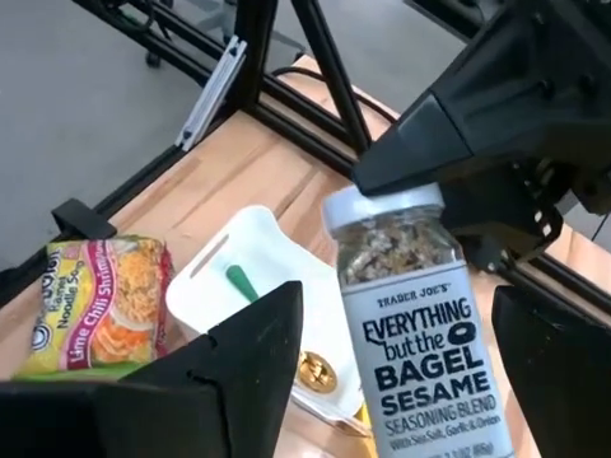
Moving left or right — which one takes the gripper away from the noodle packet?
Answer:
right
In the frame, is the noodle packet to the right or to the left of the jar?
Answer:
left
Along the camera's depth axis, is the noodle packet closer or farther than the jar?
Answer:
farther
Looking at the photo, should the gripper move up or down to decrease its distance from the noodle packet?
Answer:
down
